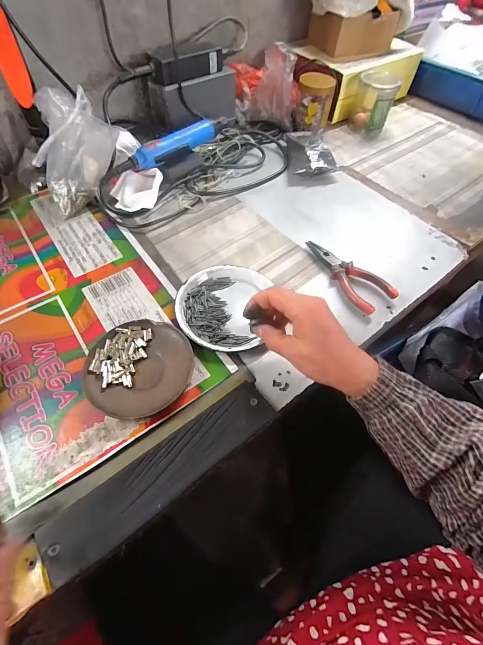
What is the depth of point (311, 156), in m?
0.589
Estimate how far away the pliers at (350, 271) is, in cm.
44.3
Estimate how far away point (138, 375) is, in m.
0.337
